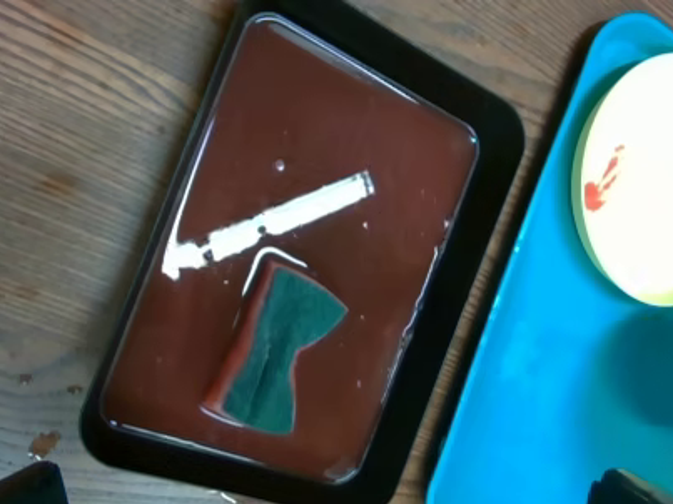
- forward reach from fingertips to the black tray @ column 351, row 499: 19 centimetres
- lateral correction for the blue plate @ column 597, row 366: right 21 centimetres
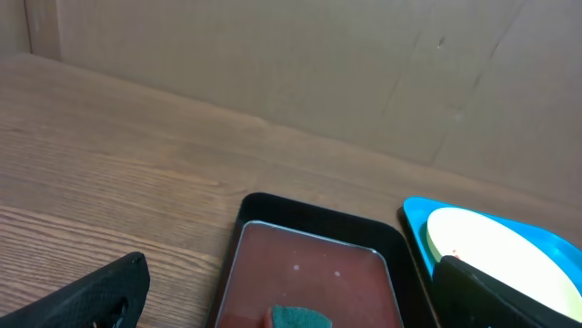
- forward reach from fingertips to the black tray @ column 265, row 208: 21 centimetres
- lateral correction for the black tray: left 3 centimetres
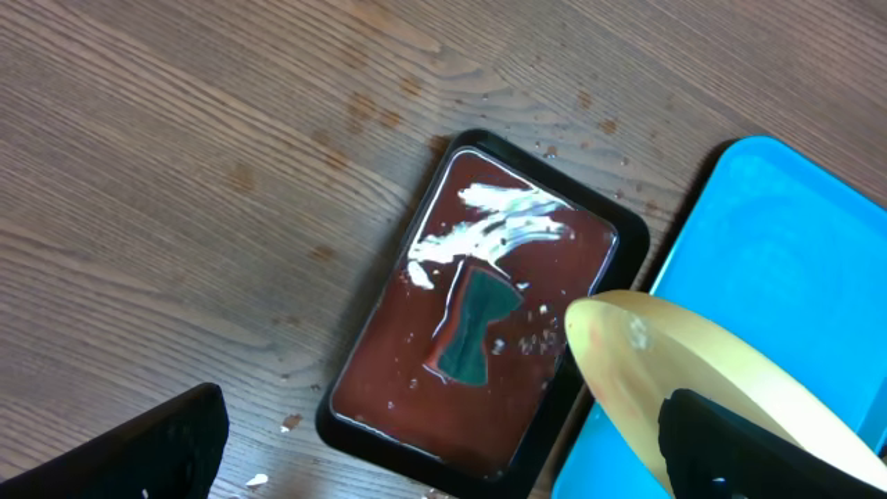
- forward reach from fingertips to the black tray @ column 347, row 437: 19 centimetres
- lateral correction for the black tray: left 8 centimetres
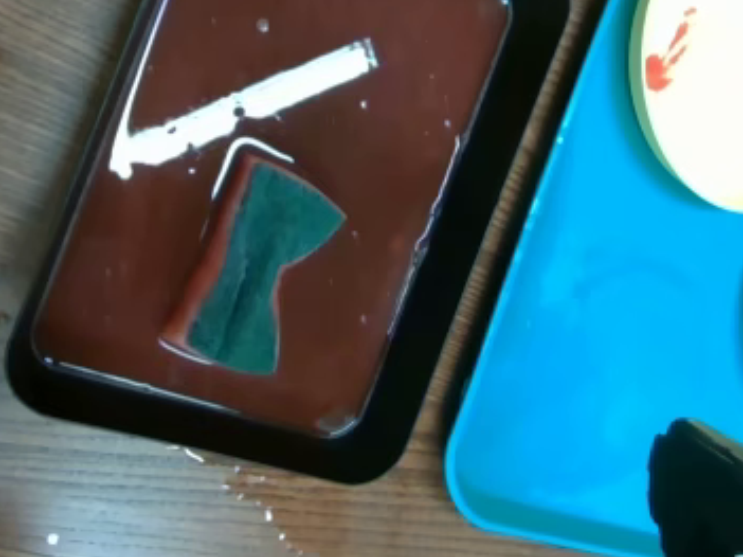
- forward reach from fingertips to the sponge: 22 centimetres
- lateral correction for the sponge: left 2 centimetres
